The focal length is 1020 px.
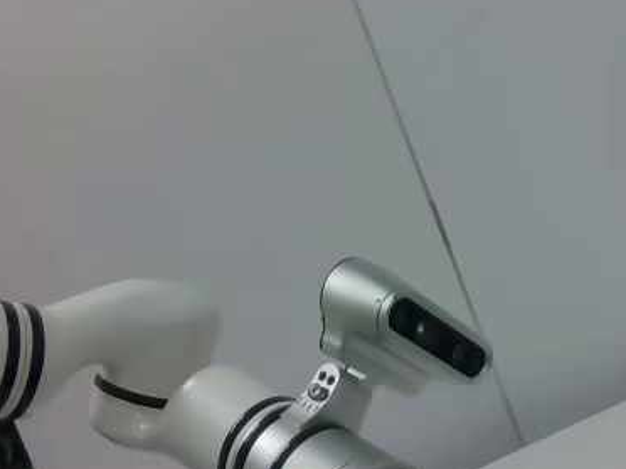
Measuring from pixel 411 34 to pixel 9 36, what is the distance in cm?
35.0

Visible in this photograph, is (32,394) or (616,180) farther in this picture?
(616,180)

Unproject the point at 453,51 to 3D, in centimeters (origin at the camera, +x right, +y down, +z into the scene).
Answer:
(13.1, -17.1, 94.6)

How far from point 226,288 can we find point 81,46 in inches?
9.68

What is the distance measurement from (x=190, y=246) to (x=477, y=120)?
0.29m

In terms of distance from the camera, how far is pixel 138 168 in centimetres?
92.9

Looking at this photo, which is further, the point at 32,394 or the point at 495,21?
the point at 495,21

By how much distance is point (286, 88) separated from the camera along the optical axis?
938 mm

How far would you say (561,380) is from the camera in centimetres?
95.8

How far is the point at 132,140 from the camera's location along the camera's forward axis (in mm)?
927

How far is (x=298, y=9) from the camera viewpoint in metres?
0.94

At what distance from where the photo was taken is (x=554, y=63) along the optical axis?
949 millimetres

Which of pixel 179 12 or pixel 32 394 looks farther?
pixel 179 12

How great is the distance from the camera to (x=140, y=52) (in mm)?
923

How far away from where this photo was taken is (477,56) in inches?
37.29

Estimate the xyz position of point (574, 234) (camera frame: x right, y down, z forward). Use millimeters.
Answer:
(249, 0, 956)

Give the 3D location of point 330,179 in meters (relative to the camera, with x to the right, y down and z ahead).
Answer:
(0.016, -0.051, 0.947)

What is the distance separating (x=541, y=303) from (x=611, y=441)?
173 mm

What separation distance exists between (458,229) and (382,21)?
0.674ft

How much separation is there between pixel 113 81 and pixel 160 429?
1.451 ft

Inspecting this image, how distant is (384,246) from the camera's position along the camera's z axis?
0.95 m
